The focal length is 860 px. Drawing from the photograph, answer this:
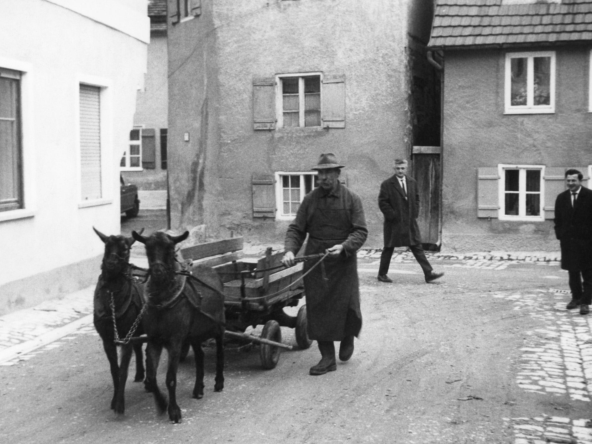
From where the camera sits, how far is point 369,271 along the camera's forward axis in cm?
1594

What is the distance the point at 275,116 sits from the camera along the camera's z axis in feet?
66.6

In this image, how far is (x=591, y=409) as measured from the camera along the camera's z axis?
7.31 metres

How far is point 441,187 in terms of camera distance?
1947 cm

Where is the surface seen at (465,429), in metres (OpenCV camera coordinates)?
(1.31, 1.60, 6.59)

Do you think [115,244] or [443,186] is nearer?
[115,244]

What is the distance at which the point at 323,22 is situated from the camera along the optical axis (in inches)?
783

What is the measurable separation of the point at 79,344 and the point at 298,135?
36.2ft

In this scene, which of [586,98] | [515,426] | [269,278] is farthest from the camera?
[586,98]

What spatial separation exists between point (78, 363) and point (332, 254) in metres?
2.98

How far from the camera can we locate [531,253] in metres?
18.5

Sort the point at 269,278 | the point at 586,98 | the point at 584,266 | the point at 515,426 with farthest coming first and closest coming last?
the point at 586,98 → the point at 584,266 → the point at 269,278 → the point at 515,426

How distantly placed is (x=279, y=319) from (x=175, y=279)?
2485 millimetres

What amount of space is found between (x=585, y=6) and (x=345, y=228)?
39.5 ft

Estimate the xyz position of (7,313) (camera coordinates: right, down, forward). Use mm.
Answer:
(-3844, 1216, 11453)

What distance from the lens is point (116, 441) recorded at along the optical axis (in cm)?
632

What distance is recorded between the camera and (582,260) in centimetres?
1138

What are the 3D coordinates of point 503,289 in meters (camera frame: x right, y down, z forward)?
(3.31, 1.08, 13.61)

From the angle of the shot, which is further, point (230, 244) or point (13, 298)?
point (13, 298)

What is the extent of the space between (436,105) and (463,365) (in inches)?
563

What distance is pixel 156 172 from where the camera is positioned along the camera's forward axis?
34183 mm

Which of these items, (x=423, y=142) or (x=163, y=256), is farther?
(x=423, y=142)

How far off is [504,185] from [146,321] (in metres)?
13.4
